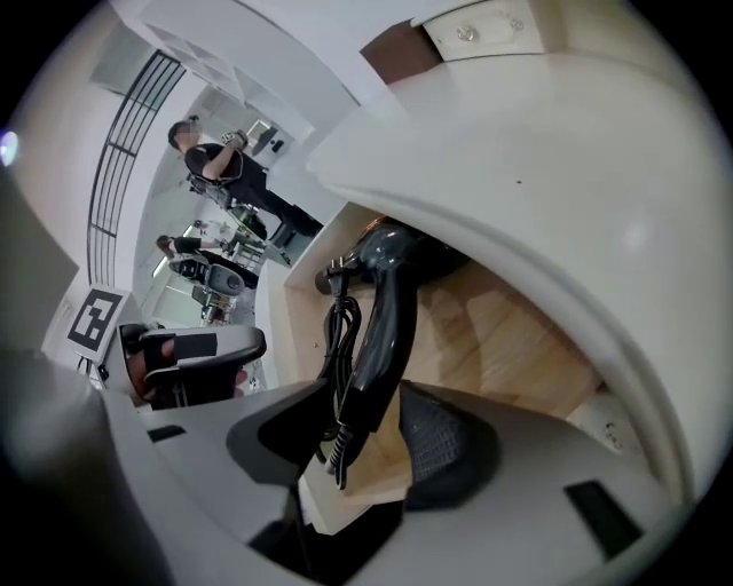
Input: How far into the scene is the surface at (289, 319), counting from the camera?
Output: Roughly 9.4 in.
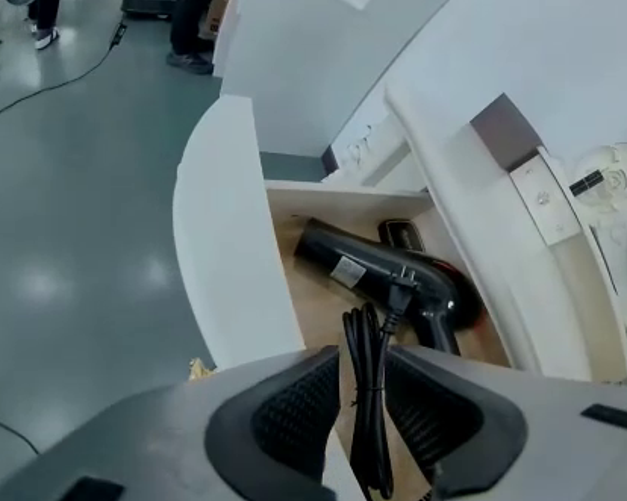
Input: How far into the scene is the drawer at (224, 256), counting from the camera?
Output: Roughly 4.6 in.
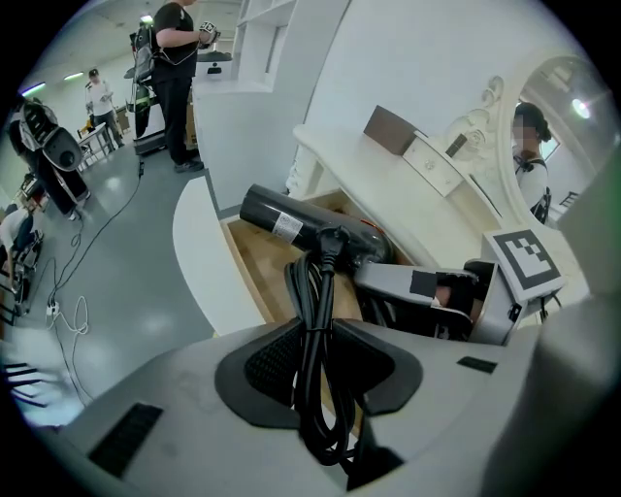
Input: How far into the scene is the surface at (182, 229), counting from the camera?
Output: Roughly 4.8 in.
